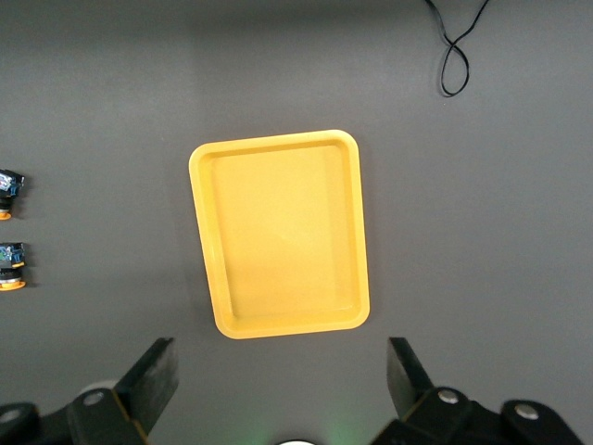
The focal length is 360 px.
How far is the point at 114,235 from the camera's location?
2.020 feet

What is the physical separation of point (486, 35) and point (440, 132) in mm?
155

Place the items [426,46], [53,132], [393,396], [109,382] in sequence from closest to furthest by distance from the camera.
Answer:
1. [393,396]
2. [426,46]
3. [53,132]
4. [109,382]

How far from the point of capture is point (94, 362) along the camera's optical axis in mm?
666

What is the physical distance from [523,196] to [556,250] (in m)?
0.116

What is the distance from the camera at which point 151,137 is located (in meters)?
0.580

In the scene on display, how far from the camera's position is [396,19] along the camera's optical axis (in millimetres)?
537

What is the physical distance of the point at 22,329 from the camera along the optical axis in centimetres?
65.5

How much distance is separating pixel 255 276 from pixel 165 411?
0.330 m

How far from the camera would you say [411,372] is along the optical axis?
119 mm

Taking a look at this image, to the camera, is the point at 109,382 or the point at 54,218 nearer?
the point at 54,218

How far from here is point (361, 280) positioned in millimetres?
599

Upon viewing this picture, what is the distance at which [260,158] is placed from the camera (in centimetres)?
58.0

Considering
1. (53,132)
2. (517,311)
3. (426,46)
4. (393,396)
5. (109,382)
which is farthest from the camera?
(109,382)

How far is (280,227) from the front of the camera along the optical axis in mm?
605

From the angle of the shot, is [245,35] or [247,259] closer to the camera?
[245,35]

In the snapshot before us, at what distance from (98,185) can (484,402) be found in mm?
798

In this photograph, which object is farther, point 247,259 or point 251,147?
point 247,259

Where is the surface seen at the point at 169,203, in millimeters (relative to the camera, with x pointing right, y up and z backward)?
(-219, 34, -602)

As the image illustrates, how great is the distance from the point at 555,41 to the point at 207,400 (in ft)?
2.777

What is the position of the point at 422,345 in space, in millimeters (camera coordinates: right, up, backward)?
(225, -221, -649)

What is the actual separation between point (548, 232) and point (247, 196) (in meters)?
0.510

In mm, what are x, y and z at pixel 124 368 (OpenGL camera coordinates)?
(-328, -272, -668)
